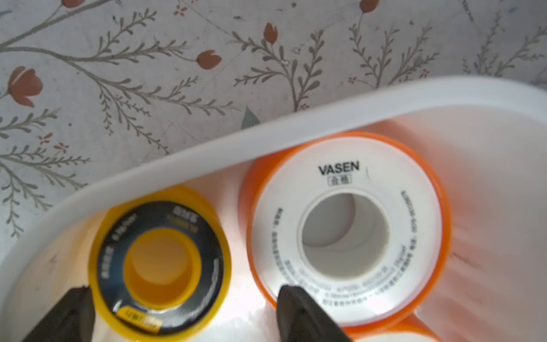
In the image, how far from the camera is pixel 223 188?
4.96 inches

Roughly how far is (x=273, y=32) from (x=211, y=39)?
0.082 feet

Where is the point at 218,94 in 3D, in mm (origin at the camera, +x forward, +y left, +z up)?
(118, 23, 29)

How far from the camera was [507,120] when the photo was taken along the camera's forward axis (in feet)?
0.293

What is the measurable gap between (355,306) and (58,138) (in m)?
0.130

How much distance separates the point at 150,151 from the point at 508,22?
0.495 ft

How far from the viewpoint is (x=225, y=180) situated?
4.96 inches

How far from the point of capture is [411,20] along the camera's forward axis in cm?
13.1

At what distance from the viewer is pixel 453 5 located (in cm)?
13.4

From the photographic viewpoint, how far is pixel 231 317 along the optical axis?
0.134m

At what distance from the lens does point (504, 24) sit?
14.0 centimetres

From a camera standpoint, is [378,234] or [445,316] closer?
[378,234]

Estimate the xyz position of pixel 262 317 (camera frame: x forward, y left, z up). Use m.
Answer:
(0.138, 0.007, -0.058)

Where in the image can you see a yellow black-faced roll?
(160, 270)

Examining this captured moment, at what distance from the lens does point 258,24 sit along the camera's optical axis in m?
0.116

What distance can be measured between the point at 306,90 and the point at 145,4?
73 millimetres

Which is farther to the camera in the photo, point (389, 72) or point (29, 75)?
point (389, 72)

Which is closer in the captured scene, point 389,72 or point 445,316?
point 389,72
